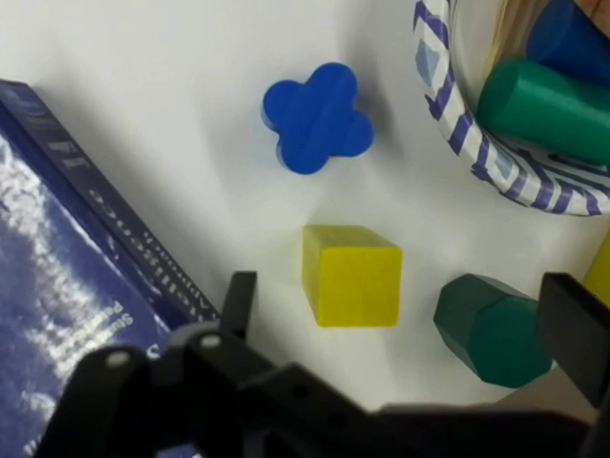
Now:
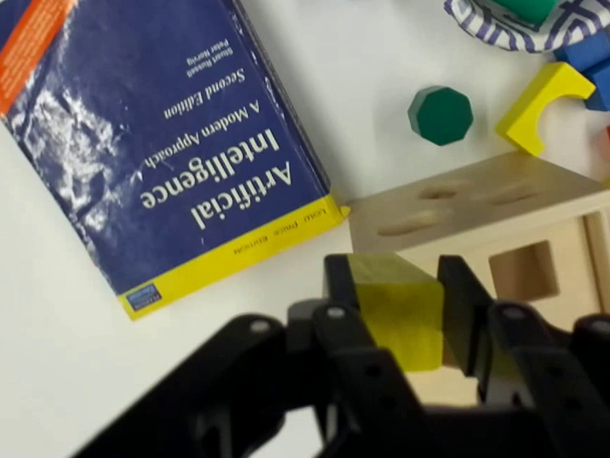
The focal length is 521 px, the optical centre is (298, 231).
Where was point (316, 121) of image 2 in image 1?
[294, 359]
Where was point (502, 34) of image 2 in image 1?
[574, 196]
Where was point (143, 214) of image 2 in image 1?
out of view
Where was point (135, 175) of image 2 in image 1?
out of view
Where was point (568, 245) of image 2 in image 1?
out of view
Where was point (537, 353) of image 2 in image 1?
on the gripper
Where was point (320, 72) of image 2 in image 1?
[286, 286]
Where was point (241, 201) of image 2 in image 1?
out of view
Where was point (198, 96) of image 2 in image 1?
hidden
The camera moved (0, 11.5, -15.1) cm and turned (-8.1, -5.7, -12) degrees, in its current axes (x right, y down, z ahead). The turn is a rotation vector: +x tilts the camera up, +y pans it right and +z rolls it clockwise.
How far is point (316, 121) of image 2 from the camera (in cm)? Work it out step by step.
In image 1: (294, 359)
Lens distortion: small
With the camera's turn undone = (294, 359) rotated by (8.1, 5.7, 12) degrees = (327, 285)
Parallax in y = 285 − 121 = 164 px
Pixels from centre = 285 − 231 = 54 px
Depth = (focal length × move down − pixels from centre × move ahead) / parallax = (521 × 11.5 − 54 × (-15.1)) / 164 = (5991.5 − (-815.4)) / 164 = 6806.9 / 164 = 41.5 cm
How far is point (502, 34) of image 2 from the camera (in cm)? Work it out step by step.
In image 1: (574, 196)
Lens distortion: small
With the camera's turn undone = (574, 196) rotated by (8.1, 5.7, 12) degrees = (657, 186)
Parallax in x = 657 − 502 = 155 px
Pixels from centre = 657 − 298 = 359 px
Depth = (focal length × move right − pixels from centre × move ahead) / parallax = (521 × 0 − 359 × (-15.1)) / 155 = (0 − (-5420.9)) / 155 = 5420.9 / 155 = 35.0 cm
